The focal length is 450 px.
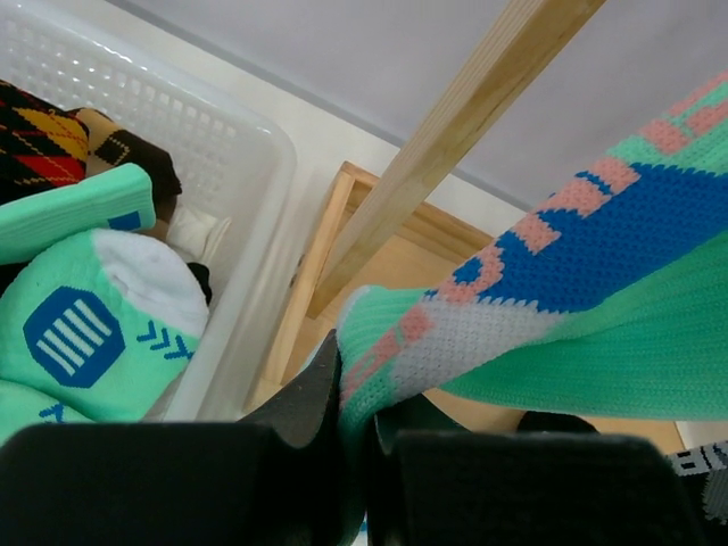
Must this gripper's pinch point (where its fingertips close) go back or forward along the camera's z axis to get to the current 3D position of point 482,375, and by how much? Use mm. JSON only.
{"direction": "back", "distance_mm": 32}

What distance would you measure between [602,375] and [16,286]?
26.0 cm

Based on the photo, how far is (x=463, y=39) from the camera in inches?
17.53

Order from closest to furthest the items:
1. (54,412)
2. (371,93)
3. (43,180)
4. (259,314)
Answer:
(54,412) → (43,180) → (259,314) → (371,93)

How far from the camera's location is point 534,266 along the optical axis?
72mm

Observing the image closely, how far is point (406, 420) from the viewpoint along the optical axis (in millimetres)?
78

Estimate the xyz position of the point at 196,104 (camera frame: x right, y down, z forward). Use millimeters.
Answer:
(-121, -125, 321)

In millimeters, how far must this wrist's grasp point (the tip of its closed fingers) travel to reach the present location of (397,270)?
303

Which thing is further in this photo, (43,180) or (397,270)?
(397,270)

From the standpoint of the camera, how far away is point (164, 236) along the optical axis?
0.34 m

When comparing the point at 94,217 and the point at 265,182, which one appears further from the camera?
the point at 265,182

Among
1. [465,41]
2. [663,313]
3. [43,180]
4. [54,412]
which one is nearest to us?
[663,313]

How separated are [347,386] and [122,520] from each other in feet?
0.22

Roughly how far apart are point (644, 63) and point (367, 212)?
35.3 cm

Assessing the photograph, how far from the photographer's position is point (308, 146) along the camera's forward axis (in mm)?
482

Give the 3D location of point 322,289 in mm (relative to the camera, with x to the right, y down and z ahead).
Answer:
(-32, 10, 344)

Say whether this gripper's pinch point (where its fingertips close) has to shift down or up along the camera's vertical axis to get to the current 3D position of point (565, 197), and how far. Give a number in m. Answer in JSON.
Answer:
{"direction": "up", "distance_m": 0.033}

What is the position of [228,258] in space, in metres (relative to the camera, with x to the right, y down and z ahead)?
(-0.093, -0.012, 0.305)

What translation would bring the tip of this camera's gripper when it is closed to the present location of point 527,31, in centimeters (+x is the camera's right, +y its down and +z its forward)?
(6.2, -10.8, 0.9)

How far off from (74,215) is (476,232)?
1.134ft

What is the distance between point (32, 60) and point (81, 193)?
0.584 feet

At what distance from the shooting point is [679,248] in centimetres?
6.8

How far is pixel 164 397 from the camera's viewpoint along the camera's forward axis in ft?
0.79

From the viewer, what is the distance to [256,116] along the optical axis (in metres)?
0.33

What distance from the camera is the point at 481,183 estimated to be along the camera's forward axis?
0.58 meters

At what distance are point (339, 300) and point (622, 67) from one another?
363 mm

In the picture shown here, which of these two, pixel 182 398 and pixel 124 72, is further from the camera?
pixel 124 72
